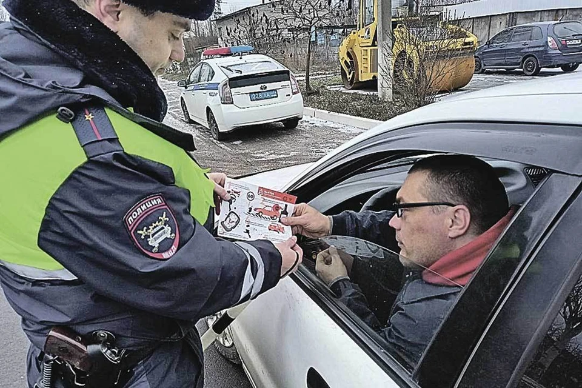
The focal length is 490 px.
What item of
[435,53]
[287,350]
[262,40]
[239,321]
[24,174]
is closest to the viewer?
[24,174]

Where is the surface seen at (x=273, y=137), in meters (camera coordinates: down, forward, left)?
(-1.07, 9.32, 0.33)

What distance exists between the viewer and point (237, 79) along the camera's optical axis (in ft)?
28.6

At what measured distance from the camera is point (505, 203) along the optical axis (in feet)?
4.78

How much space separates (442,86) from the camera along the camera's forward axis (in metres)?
9.41

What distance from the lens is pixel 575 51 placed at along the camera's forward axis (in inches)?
548

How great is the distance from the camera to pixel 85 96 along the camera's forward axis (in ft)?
3.41

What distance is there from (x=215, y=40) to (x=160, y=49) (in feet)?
99.1

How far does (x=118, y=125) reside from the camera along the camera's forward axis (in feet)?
3.47

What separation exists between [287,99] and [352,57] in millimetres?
4797

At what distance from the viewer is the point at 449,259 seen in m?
1.35

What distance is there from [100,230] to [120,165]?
0.14 metres

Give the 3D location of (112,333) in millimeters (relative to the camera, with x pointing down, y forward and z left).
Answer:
(339, 1198, 435)

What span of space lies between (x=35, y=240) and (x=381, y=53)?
1018cm

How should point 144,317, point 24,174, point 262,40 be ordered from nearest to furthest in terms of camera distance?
point 24,174 < point 144,317 < point 262,40

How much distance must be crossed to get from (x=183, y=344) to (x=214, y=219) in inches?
14.5

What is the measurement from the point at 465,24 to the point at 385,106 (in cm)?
1265

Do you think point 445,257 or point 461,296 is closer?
point 461,296

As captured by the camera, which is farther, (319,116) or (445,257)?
(319,116)

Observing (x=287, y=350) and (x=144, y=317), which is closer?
(x=144, y=317)

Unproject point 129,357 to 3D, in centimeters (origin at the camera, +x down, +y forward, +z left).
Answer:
(41, 123, 40)

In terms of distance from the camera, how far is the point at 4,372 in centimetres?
308

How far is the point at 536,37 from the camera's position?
14680 mm
